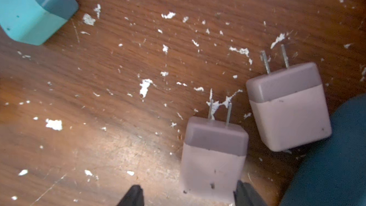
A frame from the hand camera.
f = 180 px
Need to know: does aligning with the dark teal bin near (356, 147) require a leftward move of the jaws? (yes/no)
no

Need depth of the dark teal bin near (356, 147) from the camera. (in inches) Number only.
3.8

